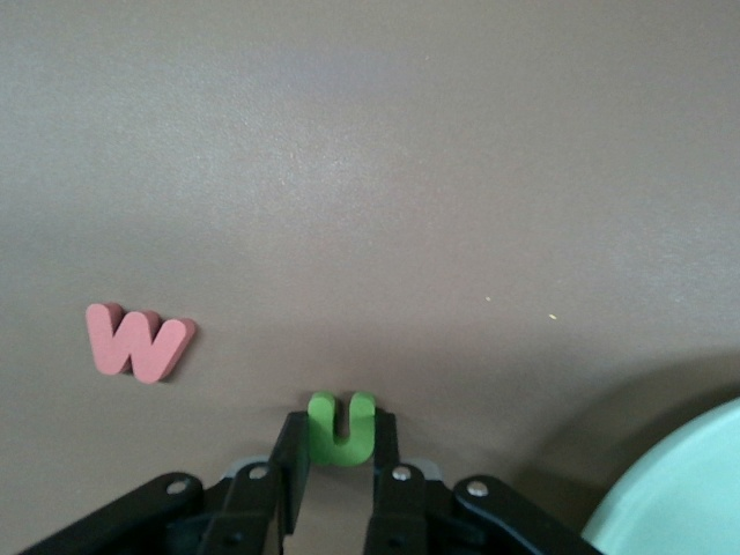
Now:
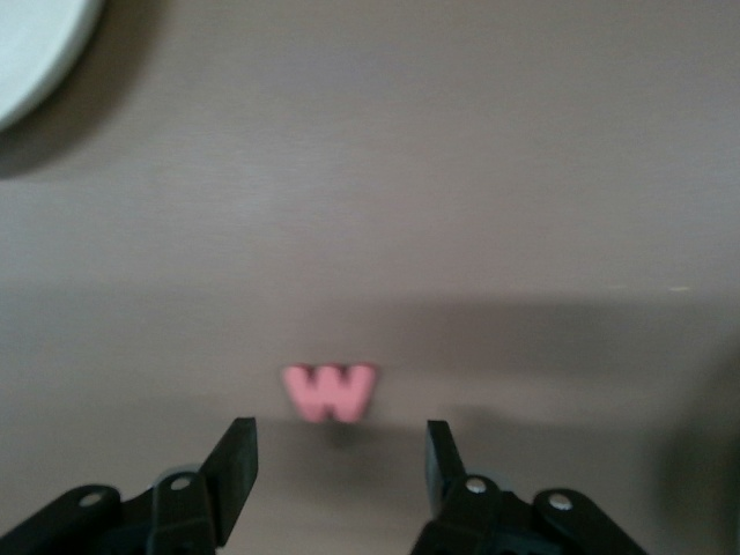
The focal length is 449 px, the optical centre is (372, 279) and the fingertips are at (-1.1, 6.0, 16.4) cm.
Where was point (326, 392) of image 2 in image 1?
[134, 343]
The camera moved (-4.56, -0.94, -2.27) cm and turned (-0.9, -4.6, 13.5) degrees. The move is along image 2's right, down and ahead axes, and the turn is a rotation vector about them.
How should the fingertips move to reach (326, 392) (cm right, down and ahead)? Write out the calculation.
In image 1: (134, 343)
Lens distortion: small
Corrected for the turn = (134, 343) rotated by (0.9, 4.6, -13.5) degrees = (198, 381)
Disparity in x = 198 - 326 = -128 px
Pixels from centre = 198 - 372 = -174 px
Depth = (focal length · move right - pixels from centre · move ahead) / disparity = (449 · (-4.56) - (-174) · (-2.27)) / (-128) = (-2047.44 - 394.98) / (-128) = -2442.42 / (-128) = 19.1 cm
Right of the camera = (x - centre x) · depth / focal length = (326 - 372) · 19.1 / 449 = -2.0 cm
Down from the camera = (y - centre y) · depth / focal length = (392 - 279) · 19.1 / 449 = 4.8 cm
From the fingertips = (right, down, depth) - fingertips = (-2.0, 4.8, 19.1) - (-1.1, 6.0, 16.4) = (-0.9, -1.2, 2.7) cm
Is that point where the fingertips would close? no
